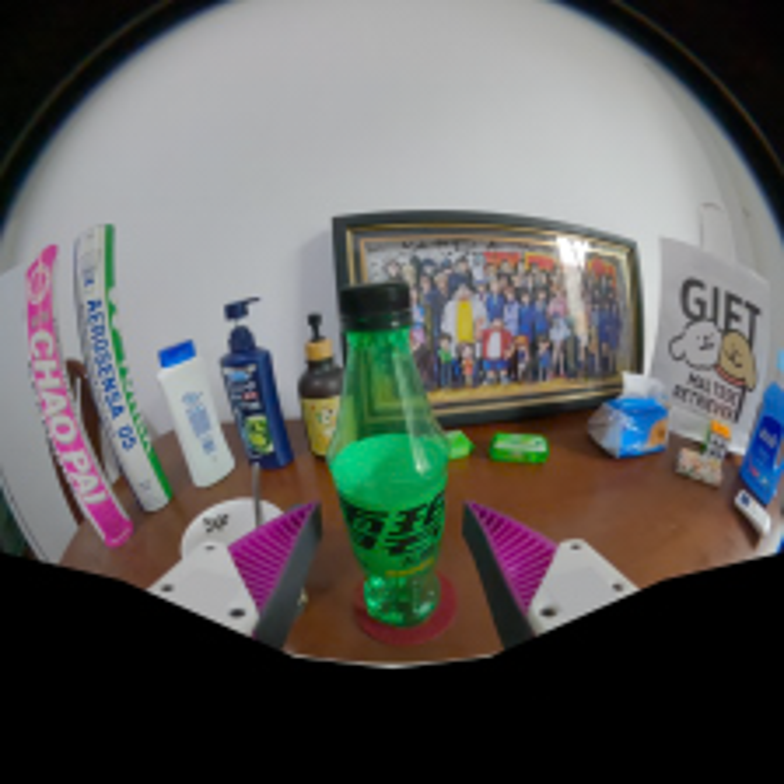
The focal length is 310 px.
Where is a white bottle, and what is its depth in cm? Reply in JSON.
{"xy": [183, 379], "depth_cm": 33.2}
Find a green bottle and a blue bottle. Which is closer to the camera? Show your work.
Green bottle: at (386, 456), depth ≈ 12.7 cm
Blue bottle: at (250, 376), depth ≈ 36.3 cm
Compare the depths: 12.7 < 36.3
Closer to the camera: green bottle
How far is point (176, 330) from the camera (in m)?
0.51
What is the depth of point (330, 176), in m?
0.43
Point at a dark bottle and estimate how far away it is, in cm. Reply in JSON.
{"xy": [320, 386], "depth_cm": 39.2}
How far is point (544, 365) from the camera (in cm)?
49.5
